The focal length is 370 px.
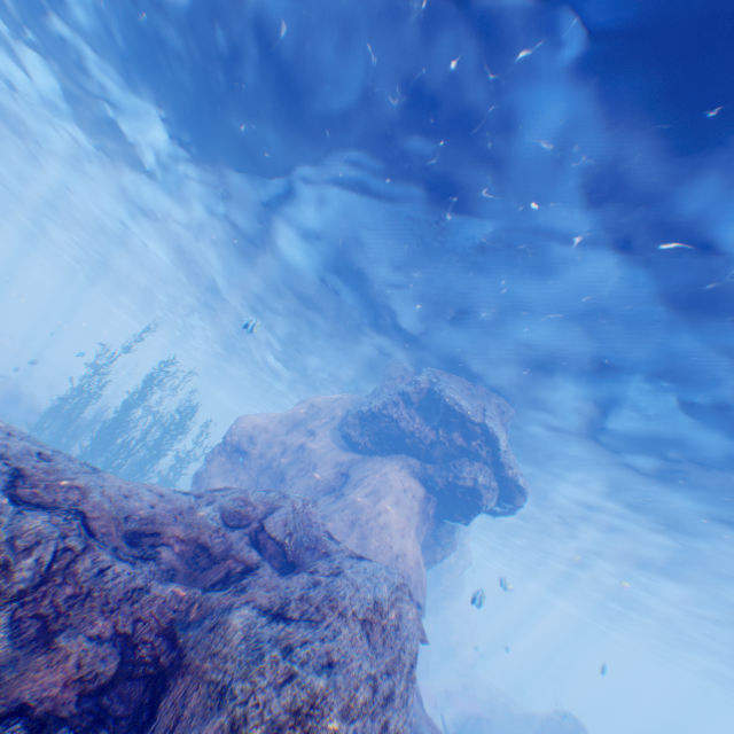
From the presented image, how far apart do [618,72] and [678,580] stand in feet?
86.5

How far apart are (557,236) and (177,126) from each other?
1185 centimetres

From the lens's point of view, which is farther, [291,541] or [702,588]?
[702,588]

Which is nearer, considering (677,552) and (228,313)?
(677,552)

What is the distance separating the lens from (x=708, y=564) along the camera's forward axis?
55.8ft

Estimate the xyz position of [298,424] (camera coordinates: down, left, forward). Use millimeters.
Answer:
(2569, 3027, 16281)

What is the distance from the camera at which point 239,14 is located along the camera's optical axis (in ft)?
25.1

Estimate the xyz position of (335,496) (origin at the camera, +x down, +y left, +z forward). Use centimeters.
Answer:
(435, 106, 1238)

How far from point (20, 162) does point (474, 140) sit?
2849cm

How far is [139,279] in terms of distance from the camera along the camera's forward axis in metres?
29.6

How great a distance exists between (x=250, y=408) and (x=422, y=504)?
5036cm

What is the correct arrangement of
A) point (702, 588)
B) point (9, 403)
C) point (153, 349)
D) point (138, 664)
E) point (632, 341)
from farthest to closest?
point (153, 349) → point (9, 403) → point (702, 588) → point (632, 341) → point (138, 664)

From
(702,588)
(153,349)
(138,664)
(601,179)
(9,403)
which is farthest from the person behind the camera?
(153,349)

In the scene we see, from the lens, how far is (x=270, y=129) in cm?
973

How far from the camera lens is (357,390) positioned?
23.4 meters

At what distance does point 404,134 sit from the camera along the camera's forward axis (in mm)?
7891

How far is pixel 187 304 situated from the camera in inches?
1107

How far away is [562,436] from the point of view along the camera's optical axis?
14586 mm

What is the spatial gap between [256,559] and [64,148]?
2170 cm

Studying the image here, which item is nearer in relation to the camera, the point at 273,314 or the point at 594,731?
the point at 273,314

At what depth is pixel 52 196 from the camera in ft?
79.5

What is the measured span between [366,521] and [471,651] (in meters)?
31.4

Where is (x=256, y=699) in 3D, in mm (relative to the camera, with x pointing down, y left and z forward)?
(3103, 1034, 3430)
